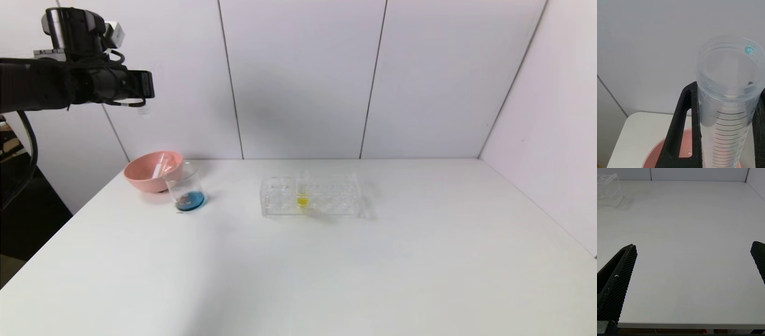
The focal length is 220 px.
- Is the point at (598, 42) farther from the camera than the point at (618, 122), or is it the other way around?
- the point at (618, 122)
- The point at (744, 8) and the point at (694, 17): distance? A rough figure will do. Don't use digits.
- fifty-eight millimetres
- camera to the point at (744, 8) distance pls
A rough figure will do. Don't use digits.
- two hundred thirty-eight millimetres
